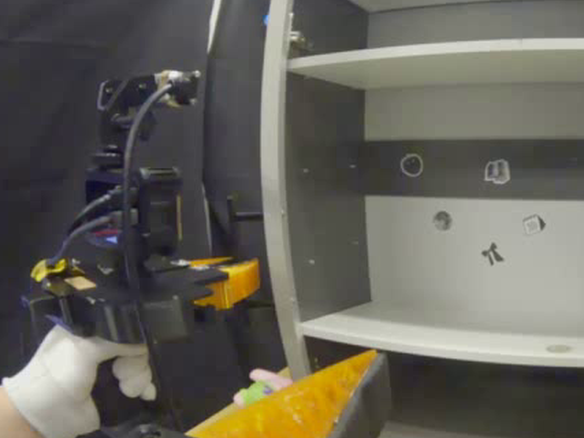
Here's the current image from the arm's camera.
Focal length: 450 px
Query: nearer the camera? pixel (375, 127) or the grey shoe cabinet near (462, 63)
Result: grey shoe cabinet near (462, 63)
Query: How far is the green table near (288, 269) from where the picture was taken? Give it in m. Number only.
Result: no green table in this image
